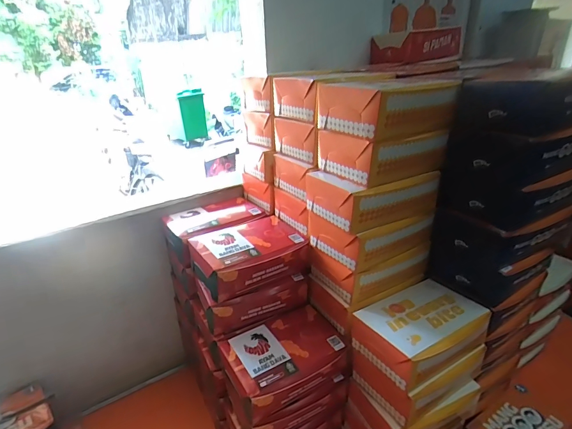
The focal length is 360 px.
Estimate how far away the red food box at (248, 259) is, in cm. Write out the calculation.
Edges: (195, 276), (307, 239)
Physical size ~ 20.0 cm
Size in the image = sqrt((307 - 195)**2 + (276 - 239)**2) = 118 px
Depth = focal length * physical size / size in the image = 360 * 20.0 / 118 = 61.0 cm
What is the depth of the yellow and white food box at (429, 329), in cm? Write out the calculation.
Edges: (369, 361), (465, 297)
Physical size ~ 17.2 cm
Size in the image = sqrt((465 - 369)**2 + (361 - 297)**2) = 115 px
Depth = focal length * physical size / size in the image = 360 * 17.2 / 115 = 53.8 cm
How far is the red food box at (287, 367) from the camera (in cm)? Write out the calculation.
Edges: (227, 397), (347, 349)
Physical size ~ 20.2 cm
Size in the image = sqrt((347 - 227)**2 + (397 - 349)**2) = 129 px
Depth = focal length * physical size / size in the image = 360 * 20.2 / 129 = 56.4 cm
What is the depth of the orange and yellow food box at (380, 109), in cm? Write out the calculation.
Edges: (316, 114), (455, 105)
Physical size ~ 19.9 cm
Size in the image = sqrt((455 - 316)**2 + (114 - 105)**2) = 139 px
Depth = focal length * physical size / size in the image = 360 * 19.9 / 139 = 51.5 cm
